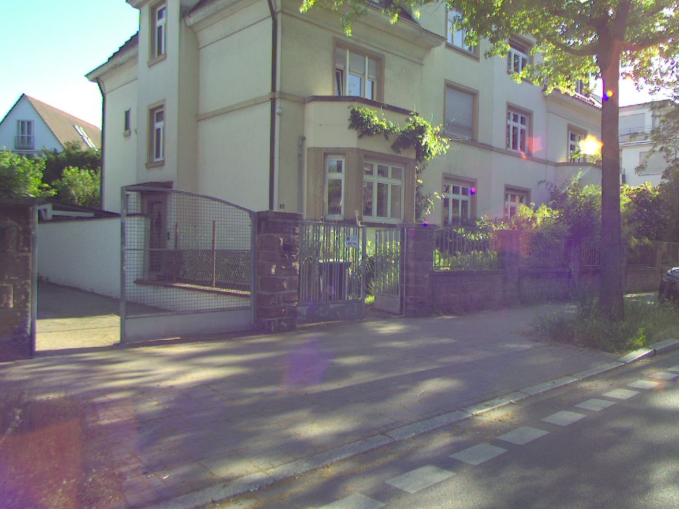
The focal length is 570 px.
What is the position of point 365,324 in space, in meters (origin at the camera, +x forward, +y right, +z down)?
(9.73, 0.45, 1.14)

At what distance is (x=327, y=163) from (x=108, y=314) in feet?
31.6

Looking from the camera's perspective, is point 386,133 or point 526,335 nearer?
point 526,335

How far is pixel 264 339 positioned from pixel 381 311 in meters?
3.96

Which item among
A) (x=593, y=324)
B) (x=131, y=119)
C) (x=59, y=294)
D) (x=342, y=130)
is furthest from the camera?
(x=131, y=119)

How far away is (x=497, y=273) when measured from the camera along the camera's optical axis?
13.1 m

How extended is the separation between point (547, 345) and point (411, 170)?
9077mm

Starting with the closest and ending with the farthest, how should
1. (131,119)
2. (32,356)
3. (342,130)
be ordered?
1. (32,356)
2. (342,130)
3. (131,119)

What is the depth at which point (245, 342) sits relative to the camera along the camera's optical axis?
25.7 feet

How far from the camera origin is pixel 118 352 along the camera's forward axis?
7.01m

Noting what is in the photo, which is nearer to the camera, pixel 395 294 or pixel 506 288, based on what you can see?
pixel 395 294

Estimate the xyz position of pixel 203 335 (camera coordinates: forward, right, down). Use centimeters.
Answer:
(844, -196, 113)

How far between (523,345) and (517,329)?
132cm

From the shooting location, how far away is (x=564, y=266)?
15196 millimetres

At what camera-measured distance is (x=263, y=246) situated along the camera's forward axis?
8.95 metres

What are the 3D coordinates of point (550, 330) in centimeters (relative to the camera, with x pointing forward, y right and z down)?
(933, 351, 121)

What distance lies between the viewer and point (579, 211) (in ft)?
52.9

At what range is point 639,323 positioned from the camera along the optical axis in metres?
9.49

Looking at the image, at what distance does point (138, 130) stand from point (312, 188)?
332 inches

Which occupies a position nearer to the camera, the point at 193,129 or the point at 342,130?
the point at 342,130

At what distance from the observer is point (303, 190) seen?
15.6 metres

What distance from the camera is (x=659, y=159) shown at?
40339 millimetres

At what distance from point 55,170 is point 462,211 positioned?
1045 inches
